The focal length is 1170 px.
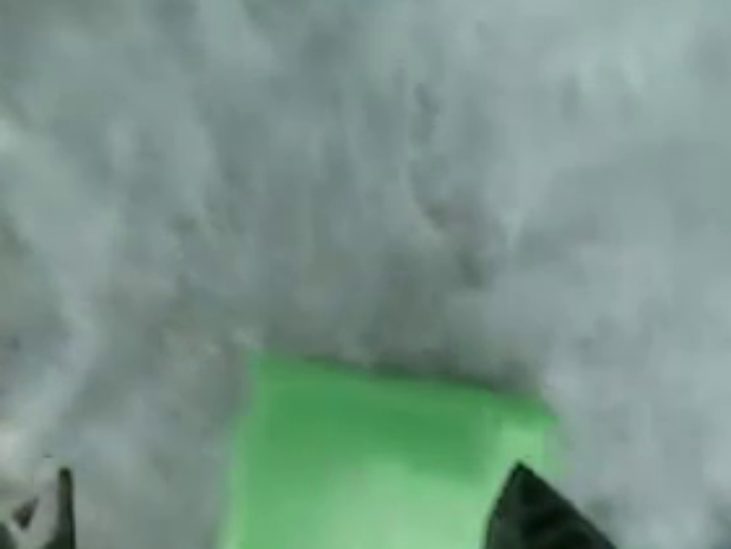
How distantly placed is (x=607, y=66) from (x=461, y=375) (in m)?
0.038

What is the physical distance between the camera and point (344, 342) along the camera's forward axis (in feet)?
0.456

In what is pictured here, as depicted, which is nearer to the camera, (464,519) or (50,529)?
(50,529)

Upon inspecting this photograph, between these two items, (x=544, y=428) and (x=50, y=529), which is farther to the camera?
(x=544, y=428)

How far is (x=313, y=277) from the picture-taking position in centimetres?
13.7

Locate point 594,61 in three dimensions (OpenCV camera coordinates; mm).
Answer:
(24, -23, 136)

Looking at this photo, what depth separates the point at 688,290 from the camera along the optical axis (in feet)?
0.464

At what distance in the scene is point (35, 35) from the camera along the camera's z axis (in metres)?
0.129

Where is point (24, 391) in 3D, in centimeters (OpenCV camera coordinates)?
(-4.1, 1.4, 13.6)

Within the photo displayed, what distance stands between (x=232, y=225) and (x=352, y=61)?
0.022 m

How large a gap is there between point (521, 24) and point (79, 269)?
2.21 inches

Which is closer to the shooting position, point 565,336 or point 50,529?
point 50,529

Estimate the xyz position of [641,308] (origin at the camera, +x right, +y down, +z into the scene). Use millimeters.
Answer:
(31, 4, 141)

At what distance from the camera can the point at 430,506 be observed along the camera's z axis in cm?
13.7

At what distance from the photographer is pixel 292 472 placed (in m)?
0.136

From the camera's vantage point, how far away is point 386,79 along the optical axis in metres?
0.134

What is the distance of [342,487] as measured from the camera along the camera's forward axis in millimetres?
136

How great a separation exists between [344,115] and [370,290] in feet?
0.066

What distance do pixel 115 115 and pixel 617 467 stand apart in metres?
0.072

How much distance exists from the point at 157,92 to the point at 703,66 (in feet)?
0.195

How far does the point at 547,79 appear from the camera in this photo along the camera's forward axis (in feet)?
0.445
